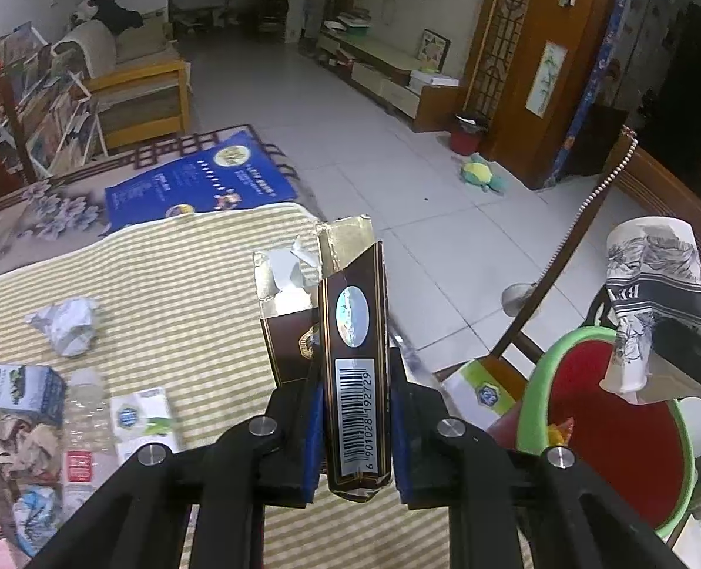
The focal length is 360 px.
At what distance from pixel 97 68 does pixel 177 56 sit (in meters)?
0.953

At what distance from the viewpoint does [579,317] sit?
143.2cm

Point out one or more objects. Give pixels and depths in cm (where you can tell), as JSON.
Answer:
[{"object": "torn dark brown carton", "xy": [353, 344], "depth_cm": 10.1}, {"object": "crumpled paper ball", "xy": [65, 324], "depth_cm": 26.0}, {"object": "striped tablecloth", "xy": [168, 286], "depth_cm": 35.8}, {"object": "milk box", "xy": [9, 386]}, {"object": "clear bottle", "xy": [83, 403]}, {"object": "blue poster", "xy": [200, 184], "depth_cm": 47.4}]

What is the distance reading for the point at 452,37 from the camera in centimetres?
216.0

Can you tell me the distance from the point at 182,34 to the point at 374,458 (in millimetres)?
5871

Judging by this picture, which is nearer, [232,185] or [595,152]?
[232,185]

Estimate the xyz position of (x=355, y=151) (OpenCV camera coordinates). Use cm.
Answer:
(2.7, -79.7, 207.7)

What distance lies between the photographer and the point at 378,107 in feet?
8.587

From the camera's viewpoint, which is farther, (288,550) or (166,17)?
(166,17)

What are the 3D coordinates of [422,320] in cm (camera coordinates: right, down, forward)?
(26.7, 13.4, 132.1)

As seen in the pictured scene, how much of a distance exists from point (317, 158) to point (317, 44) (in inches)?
88.07

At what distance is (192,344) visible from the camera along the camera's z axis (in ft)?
1.053

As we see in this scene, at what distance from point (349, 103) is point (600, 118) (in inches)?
76.49

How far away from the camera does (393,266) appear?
1479 millimetres

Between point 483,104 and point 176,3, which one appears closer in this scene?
point 483,104

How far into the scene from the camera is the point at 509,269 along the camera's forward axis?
157.2 cm

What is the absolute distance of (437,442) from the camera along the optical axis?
0.248 feet

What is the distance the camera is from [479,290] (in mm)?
1456
